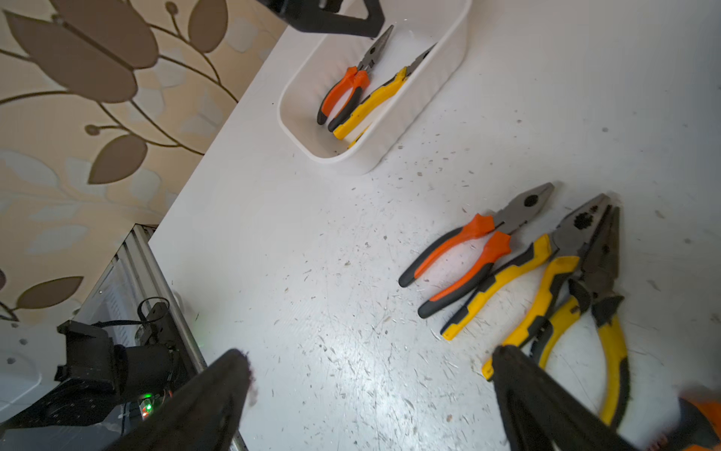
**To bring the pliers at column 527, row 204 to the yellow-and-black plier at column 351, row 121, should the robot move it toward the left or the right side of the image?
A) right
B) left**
B)

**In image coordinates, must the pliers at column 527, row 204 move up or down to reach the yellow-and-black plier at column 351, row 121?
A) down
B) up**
B)

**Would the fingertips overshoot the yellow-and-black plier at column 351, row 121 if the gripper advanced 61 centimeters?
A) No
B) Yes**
B)

